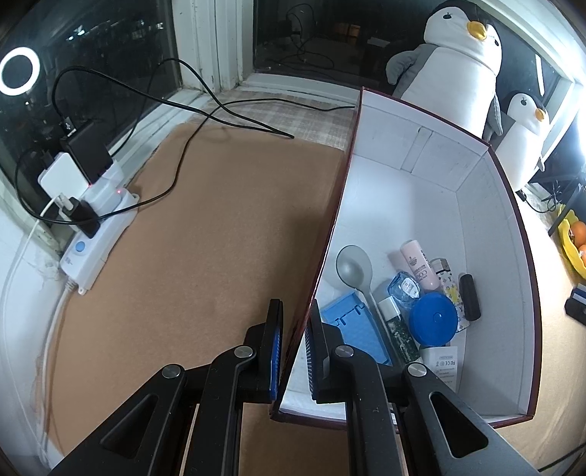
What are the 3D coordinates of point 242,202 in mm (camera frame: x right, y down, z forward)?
(-56, -40, 255)

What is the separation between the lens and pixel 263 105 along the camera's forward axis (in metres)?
0.381

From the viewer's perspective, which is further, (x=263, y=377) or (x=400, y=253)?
(x=400, y=253)

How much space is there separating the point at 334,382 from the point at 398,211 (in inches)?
9.44

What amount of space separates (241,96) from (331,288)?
0.401 meters

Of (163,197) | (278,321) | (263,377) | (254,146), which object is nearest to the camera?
(263,377)

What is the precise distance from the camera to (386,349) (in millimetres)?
176

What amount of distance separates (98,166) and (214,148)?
0.536ft

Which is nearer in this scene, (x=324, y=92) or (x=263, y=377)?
(x=263, y=377)

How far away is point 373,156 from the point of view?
0.996 feet

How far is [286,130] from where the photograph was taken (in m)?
0.338

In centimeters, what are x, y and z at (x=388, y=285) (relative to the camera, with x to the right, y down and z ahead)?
(9.3, 4.5, 21.3)

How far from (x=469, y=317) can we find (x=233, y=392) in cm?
23.9

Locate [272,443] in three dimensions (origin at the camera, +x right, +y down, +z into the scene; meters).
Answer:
(-0.017, 0.165, 0.135)

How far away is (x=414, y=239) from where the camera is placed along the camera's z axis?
0.244 metres

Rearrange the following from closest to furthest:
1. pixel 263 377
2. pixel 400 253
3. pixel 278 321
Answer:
pixel 263 377 < pixel 278 321 < pixel 400 253

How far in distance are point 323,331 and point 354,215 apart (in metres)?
0.184

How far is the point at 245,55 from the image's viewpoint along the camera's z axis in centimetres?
36.9

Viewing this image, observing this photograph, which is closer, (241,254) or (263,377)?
(263,377)

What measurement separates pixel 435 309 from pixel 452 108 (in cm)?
28.1

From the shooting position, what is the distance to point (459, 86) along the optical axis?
8.55 inches

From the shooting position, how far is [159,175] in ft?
0.893

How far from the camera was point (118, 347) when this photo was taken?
0.160 meters
